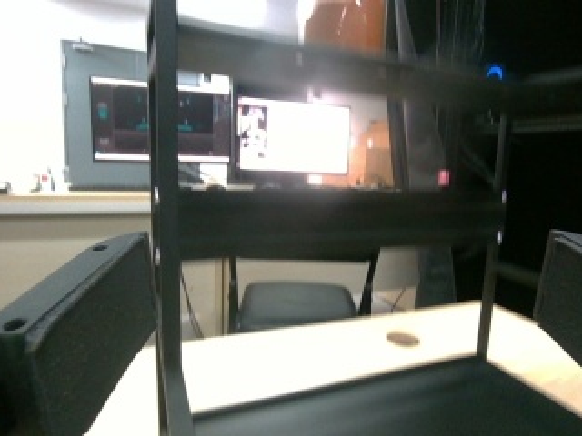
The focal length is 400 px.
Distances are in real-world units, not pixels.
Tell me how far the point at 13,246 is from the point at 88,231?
8.90 inches

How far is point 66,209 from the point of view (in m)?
1.38

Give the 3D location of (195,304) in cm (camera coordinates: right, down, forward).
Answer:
(-38.1, 34.6, 159.8)

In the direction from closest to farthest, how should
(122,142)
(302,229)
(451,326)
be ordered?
1. (302,229)
2. (451,326)
3. (122,142)

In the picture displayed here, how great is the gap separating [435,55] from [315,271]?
1027mm

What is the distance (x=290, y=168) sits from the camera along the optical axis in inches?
78.54

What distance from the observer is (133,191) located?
1556 mm

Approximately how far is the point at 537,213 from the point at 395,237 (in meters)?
1.30

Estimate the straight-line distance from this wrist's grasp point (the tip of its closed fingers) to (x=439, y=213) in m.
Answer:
0.30

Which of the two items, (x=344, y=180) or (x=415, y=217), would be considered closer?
(x=415, y=217)

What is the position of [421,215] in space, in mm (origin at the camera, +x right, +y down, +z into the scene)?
(124, -3, 373)

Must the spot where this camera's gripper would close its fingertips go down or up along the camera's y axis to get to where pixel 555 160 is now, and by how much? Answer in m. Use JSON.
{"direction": "up", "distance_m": 0.204}

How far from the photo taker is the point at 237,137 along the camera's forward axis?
6.267 ft

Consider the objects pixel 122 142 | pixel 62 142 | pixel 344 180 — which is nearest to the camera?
pixel 122 142

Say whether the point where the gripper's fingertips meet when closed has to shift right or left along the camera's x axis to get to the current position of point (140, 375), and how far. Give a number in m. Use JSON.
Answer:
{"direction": "left", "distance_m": 0.196}

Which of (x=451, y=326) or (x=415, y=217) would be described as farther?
(x=451, y=326)

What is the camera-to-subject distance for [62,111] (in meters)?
3.10

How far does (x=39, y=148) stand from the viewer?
10.104 ft

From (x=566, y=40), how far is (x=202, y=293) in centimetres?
156.9

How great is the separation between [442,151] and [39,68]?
118.96 inches

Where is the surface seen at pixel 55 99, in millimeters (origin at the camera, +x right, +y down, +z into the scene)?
(-1804, -914, 3082)

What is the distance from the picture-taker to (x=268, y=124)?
1942 millimetres

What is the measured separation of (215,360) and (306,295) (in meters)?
0.90

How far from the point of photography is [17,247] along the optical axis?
1352 mm

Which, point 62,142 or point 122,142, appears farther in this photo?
point 62,142

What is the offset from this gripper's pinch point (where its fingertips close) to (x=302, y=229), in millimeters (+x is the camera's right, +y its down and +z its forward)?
(-3, 2, 221)

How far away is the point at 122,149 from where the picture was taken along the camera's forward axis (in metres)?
1.74
